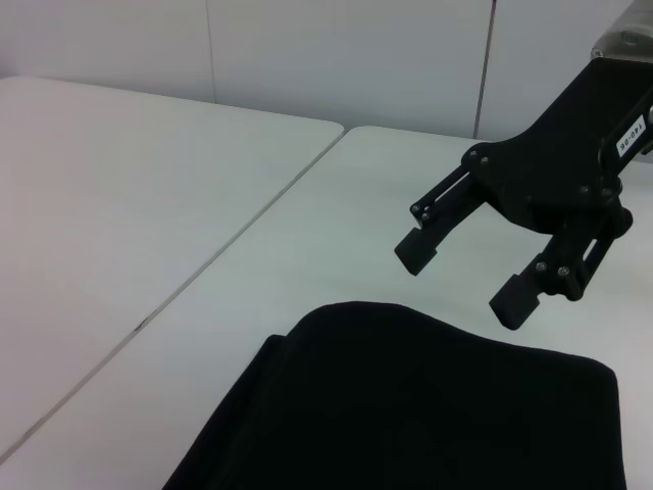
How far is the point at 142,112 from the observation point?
2.884 feet

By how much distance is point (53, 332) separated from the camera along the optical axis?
46.7 centimetres

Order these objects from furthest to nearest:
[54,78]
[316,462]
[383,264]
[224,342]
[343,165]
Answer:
[54,78] > [343,165] > [383,264] > [224,342] > [316,462]

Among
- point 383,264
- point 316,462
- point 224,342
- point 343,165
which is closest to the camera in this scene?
point 316,462

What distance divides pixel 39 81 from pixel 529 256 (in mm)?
810

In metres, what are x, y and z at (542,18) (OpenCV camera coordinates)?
(0.261, -0.270, 0.736)

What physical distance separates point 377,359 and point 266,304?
0.394ft

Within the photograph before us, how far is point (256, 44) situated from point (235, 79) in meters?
0.06

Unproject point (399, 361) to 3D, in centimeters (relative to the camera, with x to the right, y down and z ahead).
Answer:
(5.3, 7.6, 41.6)

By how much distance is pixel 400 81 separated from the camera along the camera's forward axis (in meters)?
0.83

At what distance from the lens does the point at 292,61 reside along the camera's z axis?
2.845 feet

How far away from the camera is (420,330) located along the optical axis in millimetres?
441

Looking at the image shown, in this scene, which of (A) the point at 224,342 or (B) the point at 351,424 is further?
(A) the point at 224,342

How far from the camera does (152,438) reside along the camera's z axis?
0.38 meters

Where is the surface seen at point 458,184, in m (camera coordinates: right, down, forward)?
(0.081, -0.038, 0.364)

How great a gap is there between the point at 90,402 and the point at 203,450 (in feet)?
0.30

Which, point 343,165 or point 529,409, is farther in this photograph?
point 343,165

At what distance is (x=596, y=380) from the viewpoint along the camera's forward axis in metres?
0.39

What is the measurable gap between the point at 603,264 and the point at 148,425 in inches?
15.89

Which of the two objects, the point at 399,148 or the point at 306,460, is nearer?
the point at 306,460

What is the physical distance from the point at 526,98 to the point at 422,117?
0.13m

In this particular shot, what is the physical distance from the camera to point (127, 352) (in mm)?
451

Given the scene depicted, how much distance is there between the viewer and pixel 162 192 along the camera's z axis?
26.37 inches
